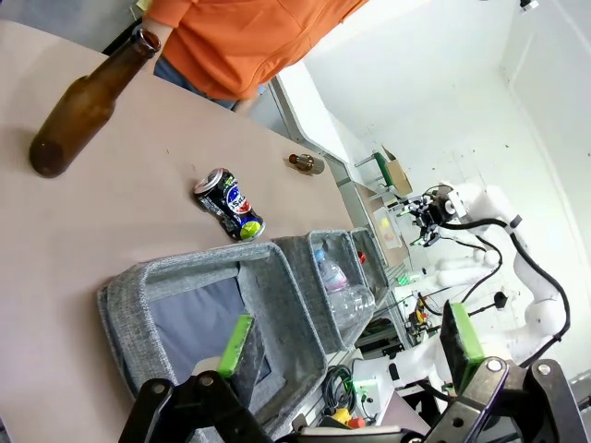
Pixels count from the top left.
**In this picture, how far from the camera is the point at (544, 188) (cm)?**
282.7 cm

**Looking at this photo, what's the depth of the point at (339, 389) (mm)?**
922 mm

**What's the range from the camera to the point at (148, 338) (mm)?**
253 mm

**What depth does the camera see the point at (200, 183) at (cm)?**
50.8 cm

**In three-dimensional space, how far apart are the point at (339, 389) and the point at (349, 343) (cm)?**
43.5 cm

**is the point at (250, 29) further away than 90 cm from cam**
no

